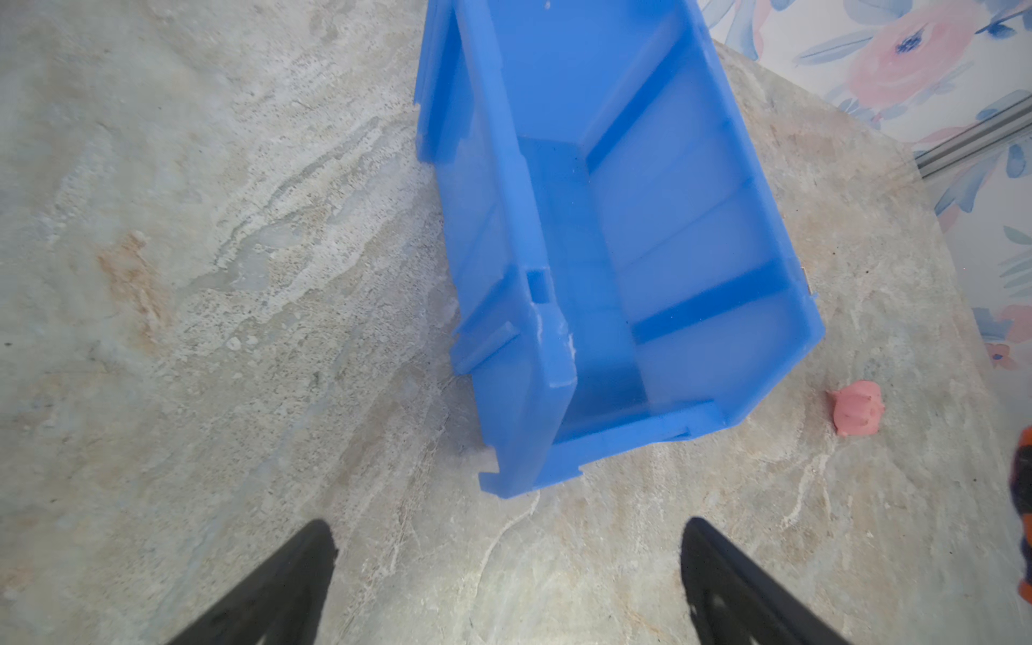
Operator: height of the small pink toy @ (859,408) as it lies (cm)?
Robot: About 2.4 centimetres.
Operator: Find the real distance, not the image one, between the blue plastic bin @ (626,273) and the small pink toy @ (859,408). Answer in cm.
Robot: About 25.2 centimetres.
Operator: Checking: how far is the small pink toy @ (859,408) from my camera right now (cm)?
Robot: About 31.9 centimetres.
